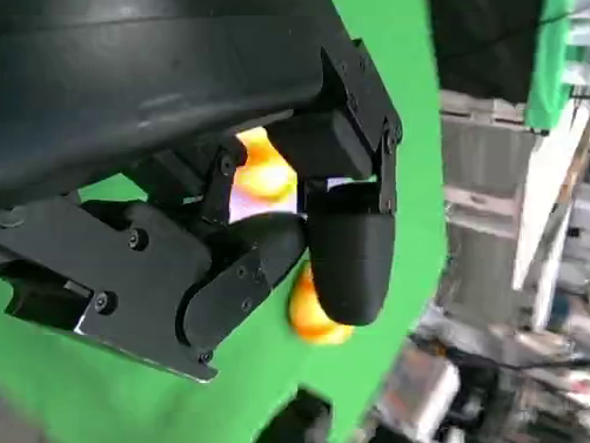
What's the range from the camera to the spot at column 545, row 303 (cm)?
Approximately 247.9 centimeters
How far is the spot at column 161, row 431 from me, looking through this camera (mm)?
Approximately 377 millimeters
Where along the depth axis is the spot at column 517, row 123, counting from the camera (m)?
Approximately 1.086 meters
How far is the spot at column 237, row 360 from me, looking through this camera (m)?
Approximately 0.435 meters
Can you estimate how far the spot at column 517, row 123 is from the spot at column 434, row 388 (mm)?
Approximately 1541 millimeters
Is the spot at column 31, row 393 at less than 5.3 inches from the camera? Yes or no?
No
